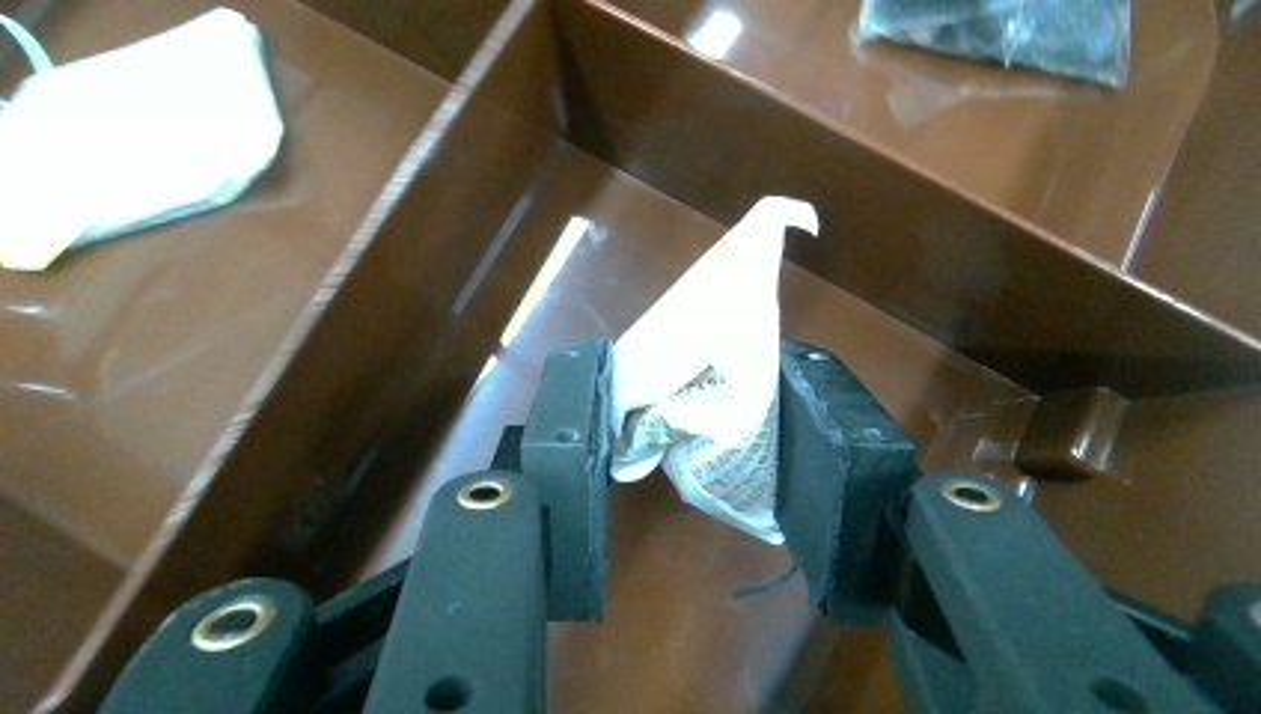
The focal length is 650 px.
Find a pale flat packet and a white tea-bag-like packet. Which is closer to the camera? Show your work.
Pale flat packet: at (135, 126), depth: about 13.5 cm
White tea-bag-like packet: at (712, 388), depth: about 9.2 cm
Depths: 9.2 < 13.5
Answer: white tea-bag-like packet
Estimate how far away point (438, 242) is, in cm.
11.1
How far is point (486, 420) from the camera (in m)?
0.134
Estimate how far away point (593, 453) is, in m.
0.078
